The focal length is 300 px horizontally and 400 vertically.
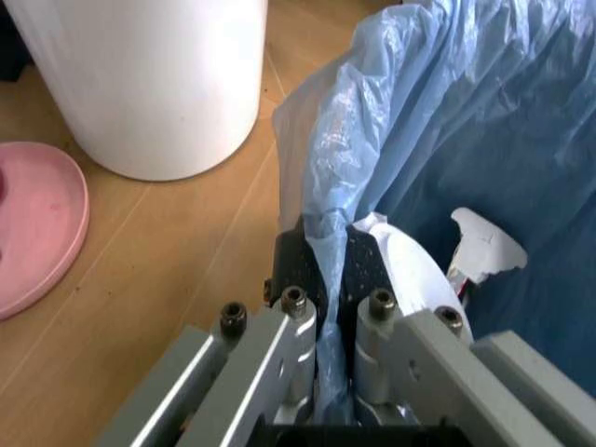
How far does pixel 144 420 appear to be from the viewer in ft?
0.206

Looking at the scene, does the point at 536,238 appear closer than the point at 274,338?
No

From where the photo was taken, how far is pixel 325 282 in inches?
4.04

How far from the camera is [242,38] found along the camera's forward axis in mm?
401

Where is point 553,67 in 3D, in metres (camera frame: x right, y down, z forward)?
(0.134, -0.061, 0.155)

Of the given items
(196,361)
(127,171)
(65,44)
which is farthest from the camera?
(127,171)

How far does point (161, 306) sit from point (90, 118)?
8.44 inches

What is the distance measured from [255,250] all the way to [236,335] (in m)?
0.375

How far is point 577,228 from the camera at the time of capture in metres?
0.186

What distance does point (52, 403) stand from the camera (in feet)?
1.114

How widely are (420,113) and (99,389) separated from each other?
405 millimetres

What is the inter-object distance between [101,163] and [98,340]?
21.0 centimetres

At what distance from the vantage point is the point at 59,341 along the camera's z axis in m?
0.366

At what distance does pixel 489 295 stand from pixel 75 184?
51.7cm

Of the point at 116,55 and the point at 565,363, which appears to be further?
the point at 116,55

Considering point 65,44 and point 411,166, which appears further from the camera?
point 65,44

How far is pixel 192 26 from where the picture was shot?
341mm

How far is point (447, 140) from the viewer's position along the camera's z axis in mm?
187

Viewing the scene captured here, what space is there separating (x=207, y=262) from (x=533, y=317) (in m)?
0.378

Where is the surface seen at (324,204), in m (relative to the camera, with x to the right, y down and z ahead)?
(0.009, -0.005, 0.102)

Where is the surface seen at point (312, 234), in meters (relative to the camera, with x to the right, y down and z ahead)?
(0.006, 0.002, 0.106)

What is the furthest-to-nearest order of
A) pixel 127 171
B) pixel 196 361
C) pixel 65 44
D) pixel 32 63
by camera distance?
pixel 32 63
pixel 127 171
pixel 65 44
pixel 196 361

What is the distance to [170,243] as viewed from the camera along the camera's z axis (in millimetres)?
444
